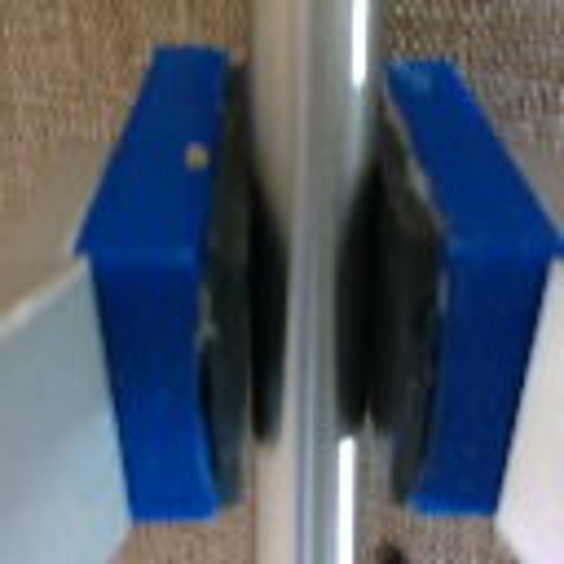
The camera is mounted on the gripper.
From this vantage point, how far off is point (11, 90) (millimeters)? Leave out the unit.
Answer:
205
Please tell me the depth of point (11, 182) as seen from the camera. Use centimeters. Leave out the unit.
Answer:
21
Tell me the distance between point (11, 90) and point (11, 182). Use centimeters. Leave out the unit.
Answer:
3
